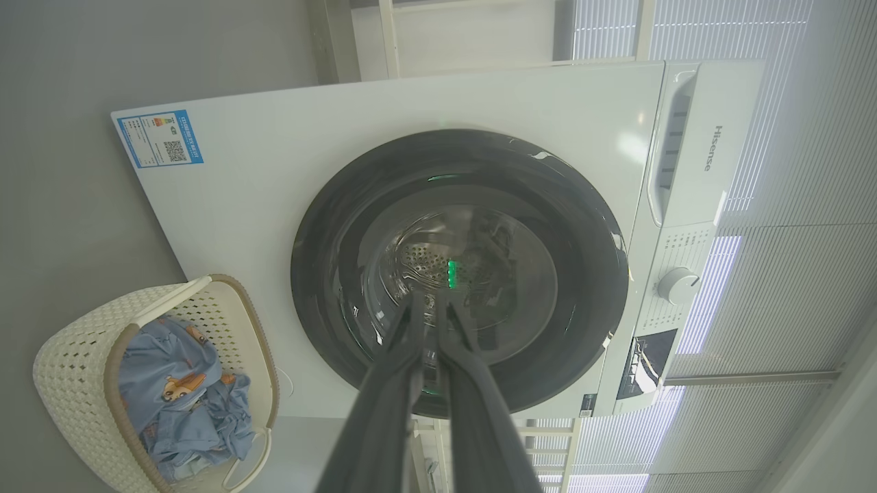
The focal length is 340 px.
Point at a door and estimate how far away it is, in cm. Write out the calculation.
Location: (329, 273)
Opposite edges: (294, 239), (625, 291)
Span in pixels = √((625 - 294)² + (291 - 239)²) = 335 px
True span ≈ 43.6 cm
Distance = focal length × true span / span in pixels = 340 × 43.6 / 335 = 44.3 cm
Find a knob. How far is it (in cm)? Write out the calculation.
Location: (677, 284)
Opposite edges: (669, 301), (689, 270)
Span in pixels = √((689 - 669)² + (301 - 270)²) = 37 px
True span ≈ 5.1 cm
Distance = focal length × true span / span in pixels = 340 × 5.1 / 37 = 46.9 cm
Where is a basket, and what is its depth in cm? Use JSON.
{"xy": [69, 362], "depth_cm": 31.9}
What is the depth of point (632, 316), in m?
0.497
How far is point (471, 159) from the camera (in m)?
0.375
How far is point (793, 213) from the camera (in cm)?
120.0
